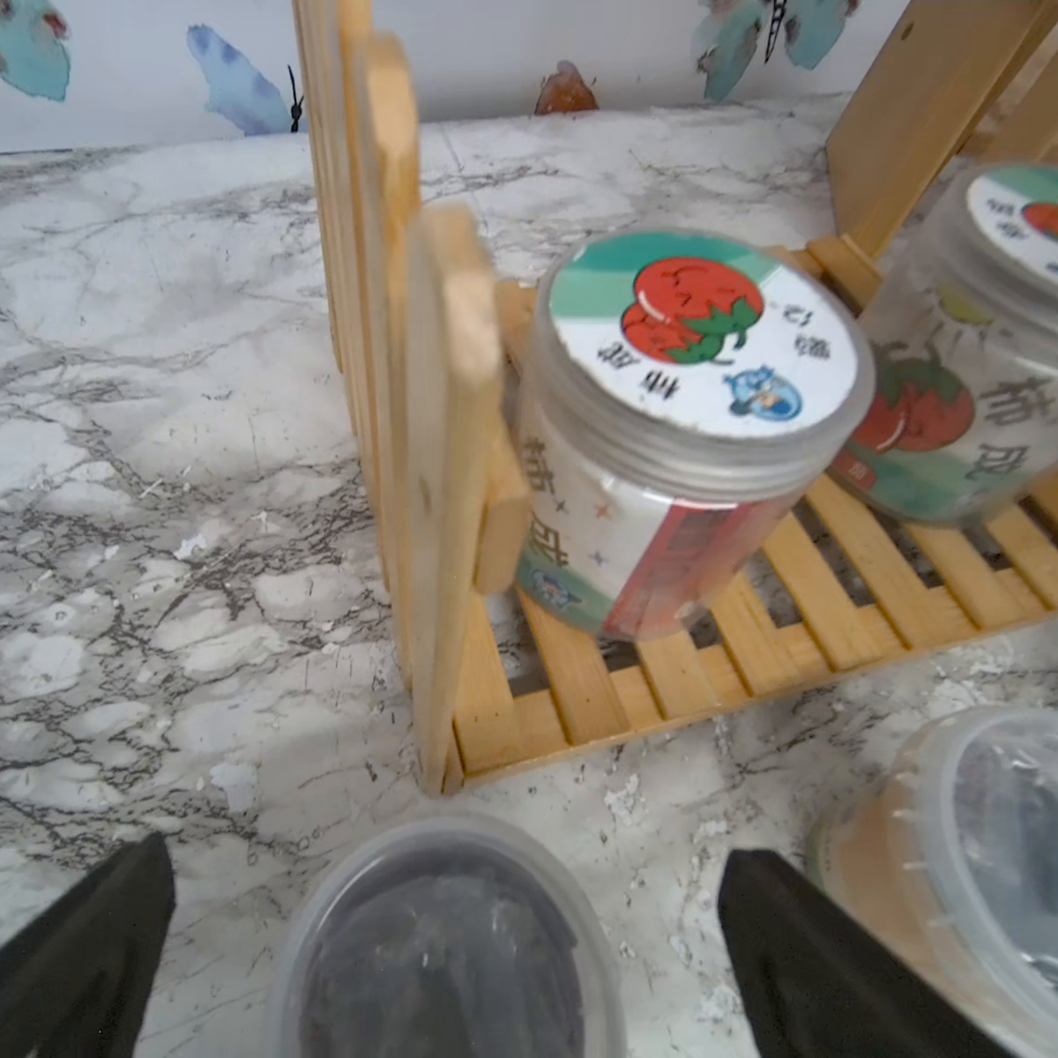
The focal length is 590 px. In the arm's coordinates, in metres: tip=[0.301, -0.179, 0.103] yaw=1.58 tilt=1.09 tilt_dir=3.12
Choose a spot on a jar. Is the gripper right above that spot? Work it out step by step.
Jar: at (696, 368)
Spot straight below the gripper: (436, 899)
Offset right in the image ≈ 0.058 m
Offset up in the image ≈ 0.094 m
Image right, in the arm's axes = (cos(yaw), sin(yaw)) = (cos(1.58), sin(1.58)) = (-0.009, 1.000)
Image up, in the arm's axes = (-sin(yaw), cos(yaw)) = (-1.000, -0.009)
Move = offset right × image right + offset up × image up = 0.058 × (-0.009, 1.000) + 0.094 × (-1.000, -0.009) = (-0.095, 0.057) m
Target = tip + move = (0.301, -0.179) + (-0.095, 0.057) = (0.206, -0.122) m
Distance to move = √((-0.095)² + 0.057²) = 0.111 m
Lined up (within 0.02 m)? 0.111 ≥ 0.02, so no
